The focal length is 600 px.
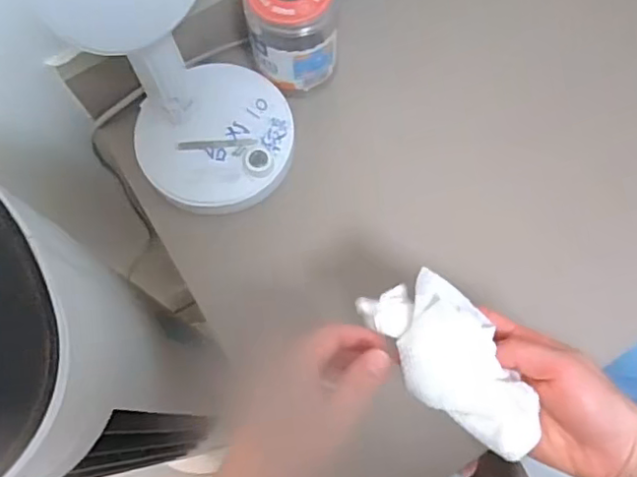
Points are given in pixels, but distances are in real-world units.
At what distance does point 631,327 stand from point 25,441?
490mm

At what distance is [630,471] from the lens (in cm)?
35.4

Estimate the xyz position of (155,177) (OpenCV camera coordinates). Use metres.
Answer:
(-0.150, -0.056, 0.547)

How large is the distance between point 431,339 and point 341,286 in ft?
0.552

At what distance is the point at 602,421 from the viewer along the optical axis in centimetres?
35.6

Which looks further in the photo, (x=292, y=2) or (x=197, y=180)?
(x=197, y=180)

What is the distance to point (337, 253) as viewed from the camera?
0.534 meters

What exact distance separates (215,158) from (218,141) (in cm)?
1.8

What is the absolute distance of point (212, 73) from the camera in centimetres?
57.9

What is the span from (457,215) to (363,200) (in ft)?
0.303

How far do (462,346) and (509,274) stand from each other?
21.4cm

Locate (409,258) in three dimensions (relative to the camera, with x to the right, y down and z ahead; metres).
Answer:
(0.088, 0.019, 0.584)

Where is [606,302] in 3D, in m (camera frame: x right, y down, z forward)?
(0.262, 0.058, 0.546)

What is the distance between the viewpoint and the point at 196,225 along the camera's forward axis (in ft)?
1.848

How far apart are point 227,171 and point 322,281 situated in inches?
5.23

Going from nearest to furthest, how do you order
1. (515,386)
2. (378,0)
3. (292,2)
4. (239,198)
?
(515,386) → (292,2) → (239,198) → (378,0)

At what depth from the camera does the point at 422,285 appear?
1.254 ft

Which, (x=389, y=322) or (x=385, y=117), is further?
(x=385, y=117)

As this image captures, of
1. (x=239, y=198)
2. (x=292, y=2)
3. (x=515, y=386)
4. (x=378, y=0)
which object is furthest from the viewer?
(x=378, y=0)

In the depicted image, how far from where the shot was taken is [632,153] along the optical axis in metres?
0.573

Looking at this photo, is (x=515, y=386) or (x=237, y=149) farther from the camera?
(x=237, y=149)

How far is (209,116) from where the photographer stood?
564 mm

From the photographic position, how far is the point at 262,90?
571mm
